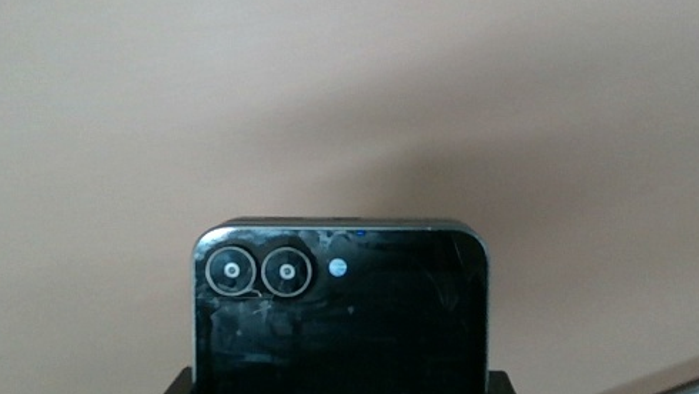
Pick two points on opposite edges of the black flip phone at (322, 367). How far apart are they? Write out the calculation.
Physical span ≈ 6.9 cm
Edge pixels: (196, 367), (485, 367)
Apparent span = 485 - 196 = 289 px
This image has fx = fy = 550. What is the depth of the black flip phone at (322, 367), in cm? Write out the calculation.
Depth = focal length × physical span / apparent span = 550 × 6.9 / 289 = 13.1 cm
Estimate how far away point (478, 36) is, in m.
0.291
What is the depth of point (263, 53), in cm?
28.7
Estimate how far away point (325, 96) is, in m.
0.295
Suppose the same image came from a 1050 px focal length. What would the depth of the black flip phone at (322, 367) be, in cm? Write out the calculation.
Depth = focal length × physical span / apparent span = 1050 × 6.9 / 289 = 25.1 cm
